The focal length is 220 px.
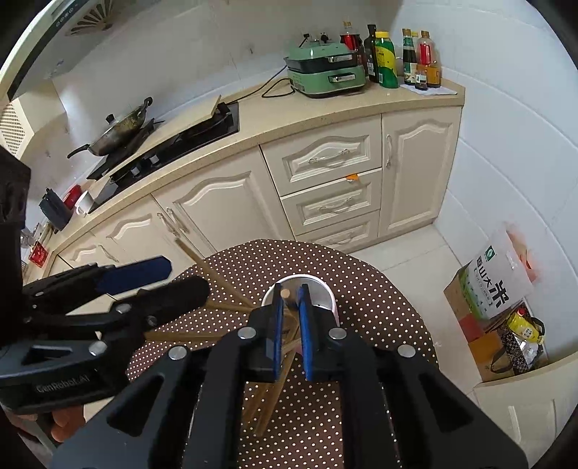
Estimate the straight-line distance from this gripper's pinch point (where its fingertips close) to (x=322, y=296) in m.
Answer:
0.126

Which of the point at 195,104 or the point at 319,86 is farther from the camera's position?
the point at 195,104

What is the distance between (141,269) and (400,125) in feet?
2.627

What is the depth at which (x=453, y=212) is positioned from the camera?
2.933ft

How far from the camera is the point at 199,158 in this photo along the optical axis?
0.598m

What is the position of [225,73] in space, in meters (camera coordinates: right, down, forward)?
(-0.301, -0.785, 0.841)

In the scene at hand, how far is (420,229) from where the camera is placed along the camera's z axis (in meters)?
1.131

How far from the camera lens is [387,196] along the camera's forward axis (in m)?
0.874

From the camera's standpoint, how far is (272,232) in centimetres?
90.3

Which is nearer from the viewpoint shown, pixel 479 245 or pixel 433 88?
pixel 433 88

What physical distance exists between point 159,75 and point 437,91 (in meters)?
1.243

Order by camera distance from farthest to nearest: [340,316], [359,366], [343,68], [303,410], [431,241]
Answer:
[431,241] → [343,68] → [340,316] → [303,410] → [359,366]

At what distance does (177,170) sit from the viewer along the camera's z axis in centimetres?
60.7

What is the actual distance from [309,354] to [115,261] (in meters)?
1.130

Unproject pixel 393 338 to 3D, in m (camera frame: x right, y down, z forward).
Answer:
(0.148, 0.145, 0.263)

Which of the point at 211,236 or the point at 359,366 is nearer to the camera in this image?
the point at 359,366

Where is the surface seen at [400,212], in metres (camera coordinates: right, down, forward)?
(0.543, -0.109, 0.974)

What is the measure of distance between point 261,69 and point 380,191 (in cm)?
80.8

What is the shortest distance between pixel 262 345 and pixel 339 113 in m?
0.658

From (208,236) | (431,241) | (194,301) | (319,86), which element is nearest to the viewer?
(194,301)

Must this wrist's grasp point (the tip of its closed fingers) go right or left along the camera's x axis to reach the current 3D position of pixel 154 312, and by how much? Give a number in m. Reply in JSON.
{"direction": "left", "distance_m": 0.058}

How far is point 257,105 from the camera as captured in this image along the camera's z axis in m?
0.772

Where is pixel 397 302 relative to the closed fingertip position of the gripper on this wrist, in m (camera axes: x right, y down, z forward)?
(0.164, 0.064, 0.165)

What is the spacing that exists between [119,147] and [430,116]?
1.217m

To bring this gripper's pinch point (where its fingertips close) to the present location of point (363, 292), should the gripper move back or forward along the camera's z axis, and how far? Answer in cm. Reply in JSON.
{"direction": "forward", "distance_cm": 19.2}

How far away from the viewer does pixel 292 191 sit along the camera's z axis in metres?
0.767

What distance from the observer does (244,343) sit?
0.071m
